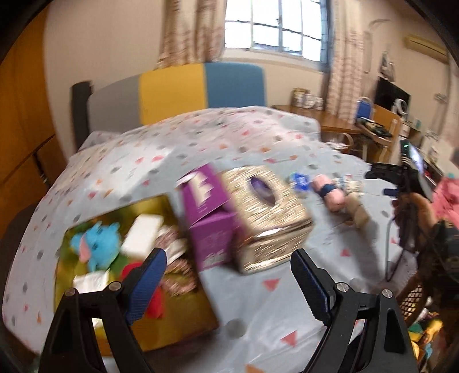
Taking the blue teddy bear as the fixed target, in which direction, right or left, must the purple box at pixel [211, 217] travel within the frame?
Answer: left
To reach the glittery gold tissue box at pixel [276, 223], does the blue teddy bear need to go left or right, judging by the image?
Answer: right
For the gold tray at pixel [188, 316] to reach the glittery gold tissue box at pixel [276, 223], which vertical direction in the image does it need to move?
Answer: up
